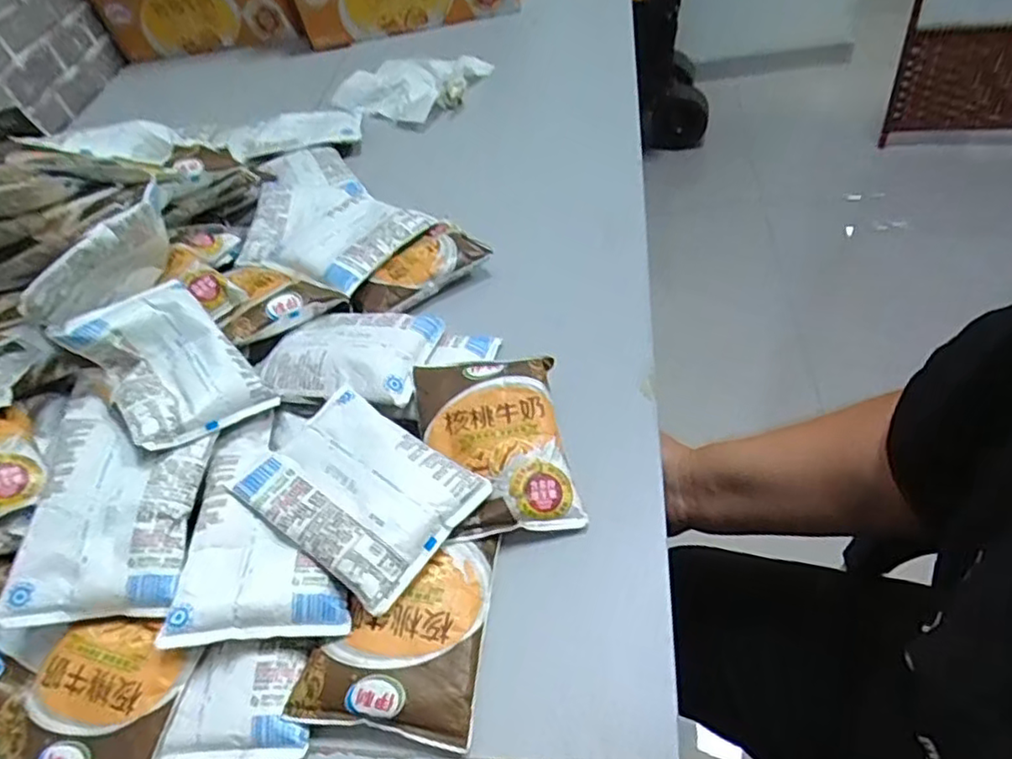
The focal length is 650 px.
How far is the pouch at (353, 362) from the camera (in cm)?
47.2
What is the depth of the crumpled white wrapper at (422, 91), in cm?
79.7
